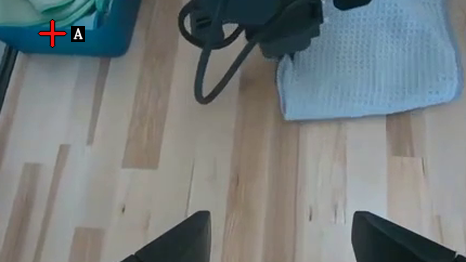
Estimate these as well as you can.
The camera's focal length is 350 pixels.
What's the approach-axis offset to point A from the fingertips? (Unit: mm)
355 millimetres
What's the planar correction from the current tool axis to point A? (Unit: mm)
left by 248 millimetres, up by 55 millimetres
